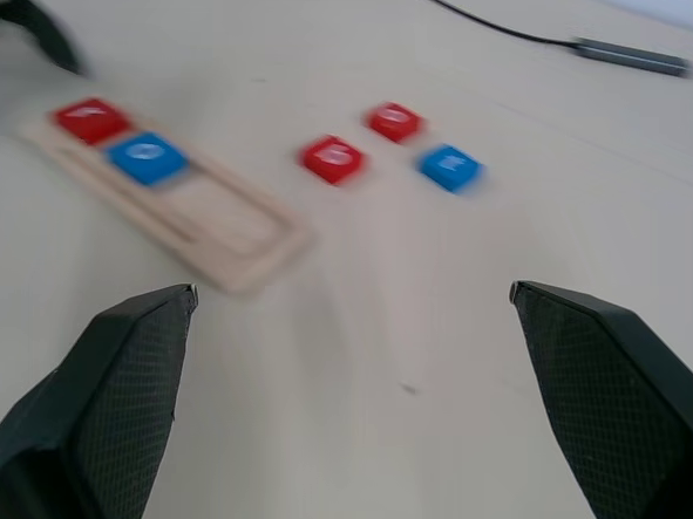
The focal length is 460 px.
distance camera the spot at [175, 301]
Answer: 9.1 cm
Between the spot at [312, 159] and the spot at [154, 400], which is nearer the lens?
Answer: The spot at [154, 400]
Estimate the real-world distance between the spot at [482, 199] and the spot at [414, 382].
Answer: 14.3 cm
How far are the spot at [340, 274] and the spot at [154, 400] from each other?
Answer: 15.8 cm
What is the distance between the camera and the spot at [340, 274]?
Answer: 23.1 cm
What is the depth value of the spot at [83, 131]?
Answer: 25.8 cm
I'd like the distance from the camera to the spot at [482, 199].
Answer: 29.0 cm
